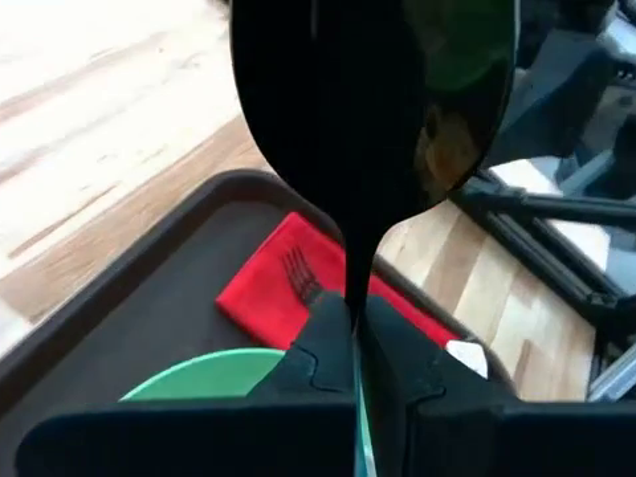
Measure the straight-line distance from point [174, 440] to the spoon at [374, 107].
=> 6.6 centimetres
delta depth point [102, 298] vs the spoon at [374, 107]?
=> 21.2 centimetres
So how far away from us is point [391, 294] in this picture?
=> 39.0 centimetres
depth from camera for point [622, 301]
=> 48.6 centimetres
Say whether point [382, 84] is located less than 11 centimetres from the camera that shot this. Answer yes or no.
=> yes
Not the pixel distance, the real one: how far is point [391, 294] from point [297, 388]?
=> 33.8 centimetres
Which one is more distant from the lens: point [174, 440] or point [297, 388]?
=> point [297, 388]
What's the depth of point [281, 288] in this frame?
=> 35.6 centimetres
